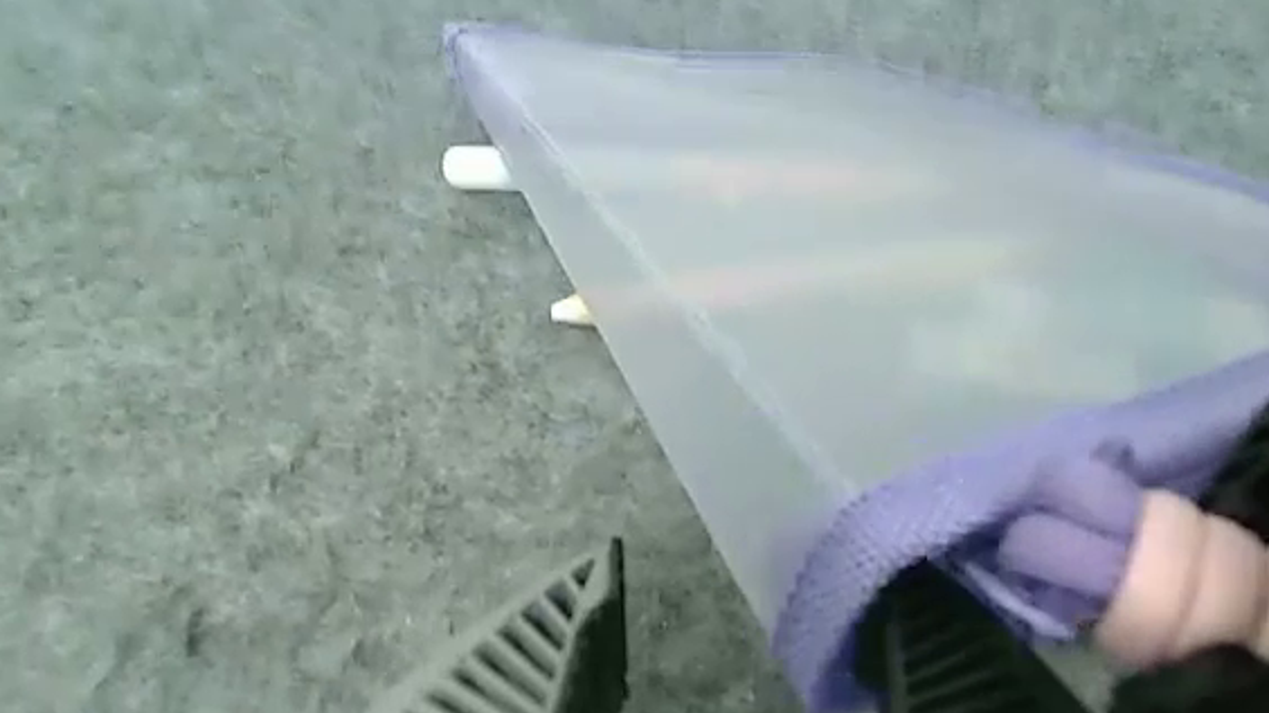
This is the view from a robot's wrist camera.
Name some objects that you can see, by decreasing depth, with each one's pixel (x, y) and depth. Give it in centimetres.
white marker: [464, 167], 27.4 cm
white marker: [572, 311], 25.2 cm

